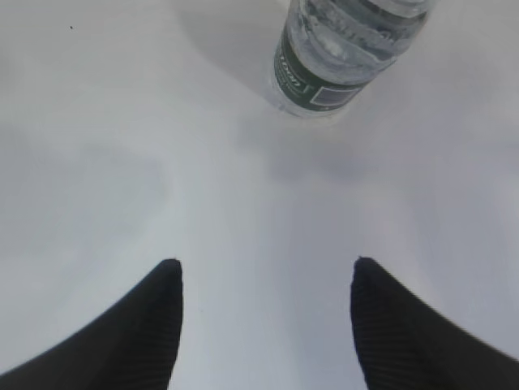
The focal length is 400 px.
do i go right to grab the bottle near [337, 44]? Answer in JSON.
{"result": true}

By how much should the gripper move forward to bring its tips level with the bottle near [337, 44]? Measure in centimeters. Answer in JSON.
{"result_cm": 7.6}

